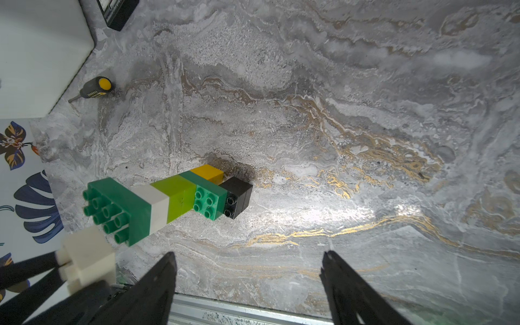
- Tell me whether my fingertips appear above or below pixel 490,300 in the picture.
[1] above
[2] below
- [1]
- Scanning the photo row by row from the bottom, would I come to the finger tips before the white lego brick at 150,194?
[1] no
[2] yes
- [2]
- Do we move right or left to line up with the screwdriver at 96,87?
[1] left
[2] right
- [1]
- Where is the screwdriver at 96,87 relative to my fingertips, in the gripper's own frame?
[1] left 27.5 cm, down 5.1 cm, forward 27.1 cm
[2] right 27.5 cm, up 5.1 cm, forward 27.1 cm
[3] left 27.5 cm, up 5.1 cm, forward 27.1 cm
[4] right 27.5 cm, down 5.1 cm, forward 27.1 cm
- [3]
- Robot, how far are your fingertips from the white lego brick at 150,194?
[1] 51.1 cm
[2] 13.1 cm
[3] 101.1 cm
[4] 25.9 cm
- [2]
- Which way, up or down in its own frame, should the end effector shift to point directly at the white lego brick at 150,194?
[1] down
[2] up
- [1]
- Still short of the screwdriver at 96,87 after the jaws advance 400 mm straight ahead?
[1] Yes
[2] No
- [2]
